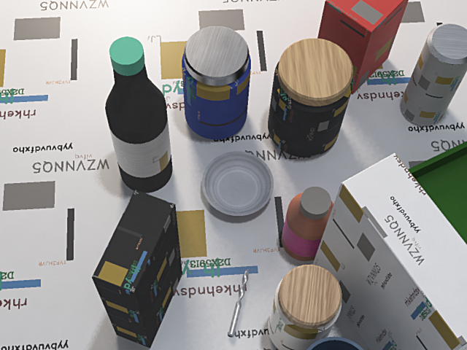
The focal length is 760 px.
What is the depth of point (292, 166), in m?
0.88
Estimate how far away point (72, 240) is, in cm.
83.5
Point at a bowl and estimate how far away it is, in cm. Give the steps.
Position in the image: (237, 183)
Opposite edges: (202, 183), (273, 183)
Apparent span = 273 - 202 = 71 px
Real span ≈ 7.9 cm
Distance = focal length · real span / apparent span = 760 · 7.9 / 71 = 84.6 cm
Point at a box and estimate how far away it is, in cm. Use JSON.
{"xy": [363, 31], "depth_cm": 82.6}
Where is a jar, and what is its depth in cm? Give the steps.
Position in the image: (216, 82)
Opposite edges: (183, 82), (249, 82)
Apparent span = 249 - 183 = 66 px
Real span ≈ 7.0 cm
Distance = focal length · real span / apparent span = 760 · 7.0 / 66 = 80.6 cm
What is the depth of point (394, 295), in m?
0.66
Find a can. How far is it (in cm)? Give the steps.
Position in the image: (436, 74)
Opposite edges: (416, 65), (460, 83)
Apparent span = √((460 - 416)² + (83 - 65)²) = 48 px
Real span ≈ 5.1 cm
Distance = focal length · real span / apparent span = 760 · 5.1 / 48 = 80.7 cm
